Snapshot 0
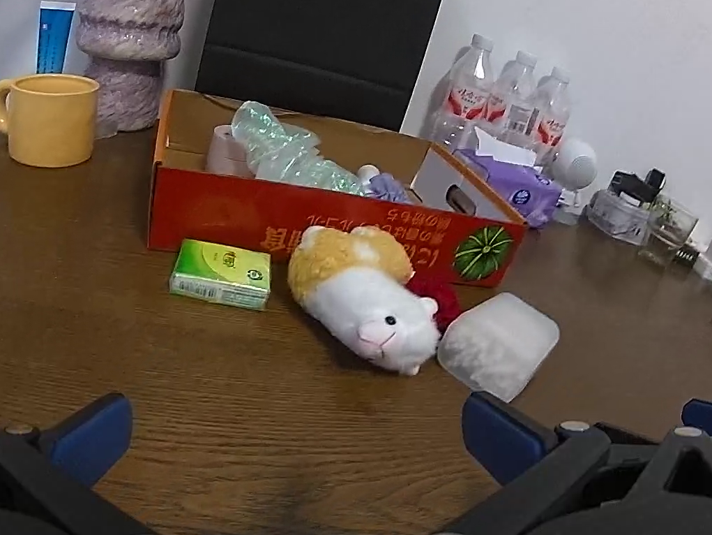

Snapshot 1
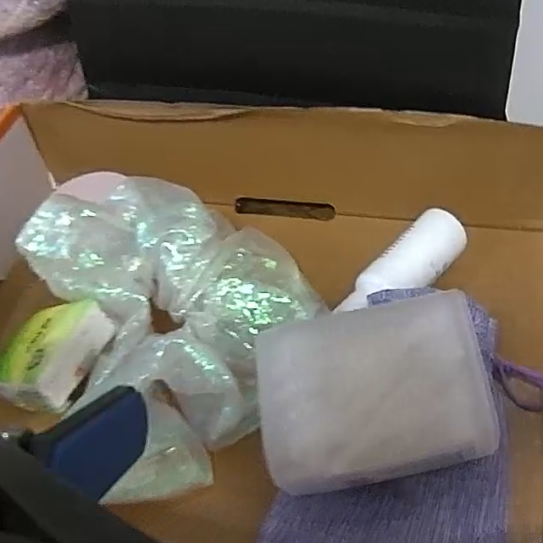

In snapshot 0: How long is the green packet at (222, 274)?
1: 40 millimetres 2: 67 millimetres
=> 2: 67 millimetres
